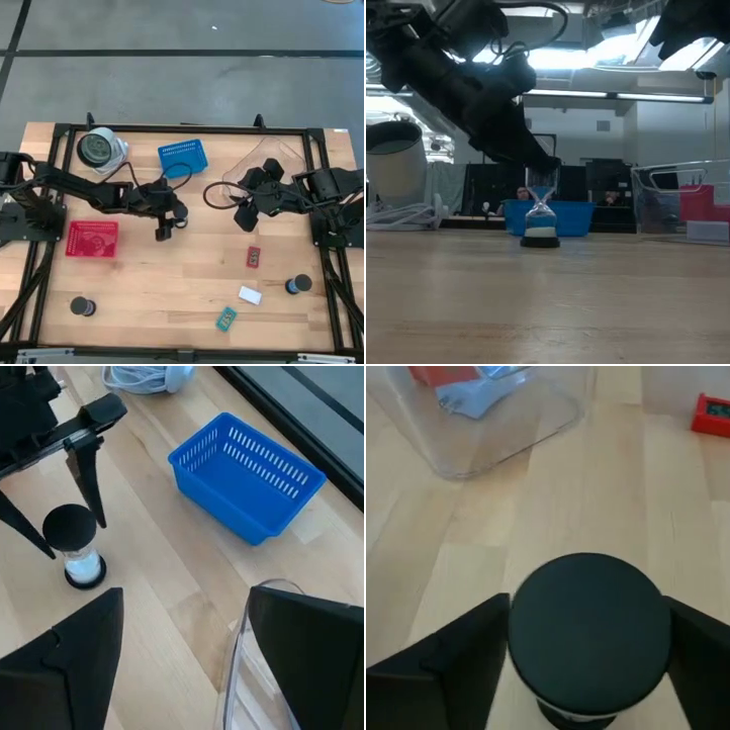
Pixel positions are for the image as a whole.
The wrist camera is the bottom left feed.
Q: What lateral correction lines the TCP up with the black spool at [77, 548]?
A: 3.2 inches left
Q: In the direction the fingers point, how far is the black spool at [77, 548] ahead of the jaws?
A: 6.4 inches
